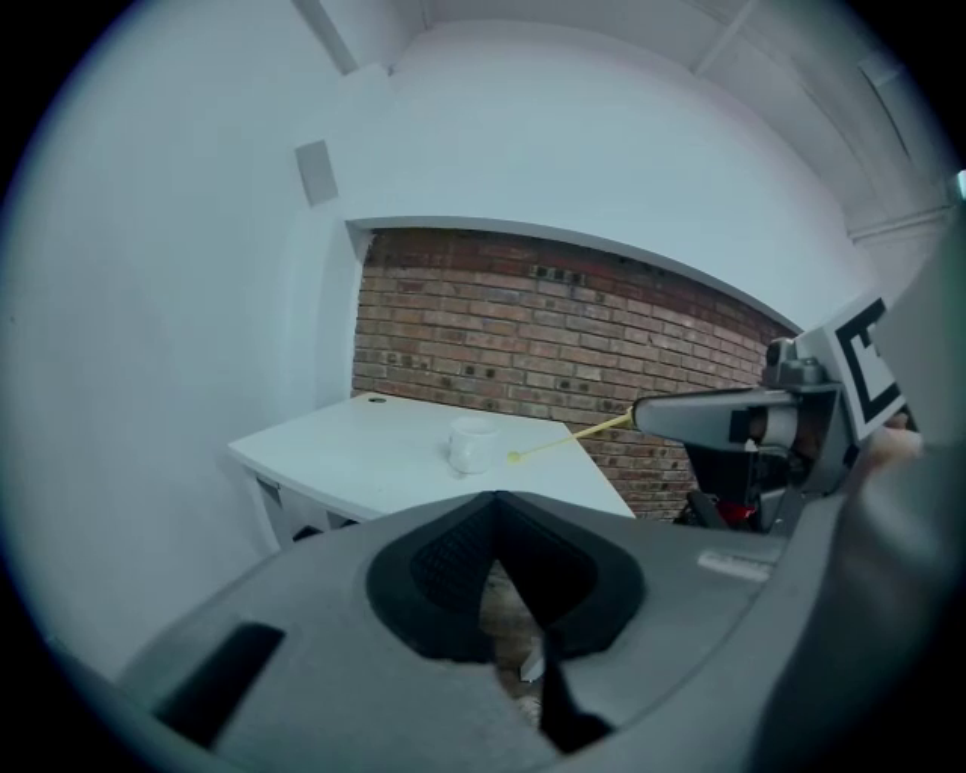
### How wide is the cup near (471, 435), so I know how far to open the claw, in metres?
It's about 0.082 metres across.

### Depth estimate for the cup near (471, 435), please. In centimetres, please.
39.9 centimetres from the camera.

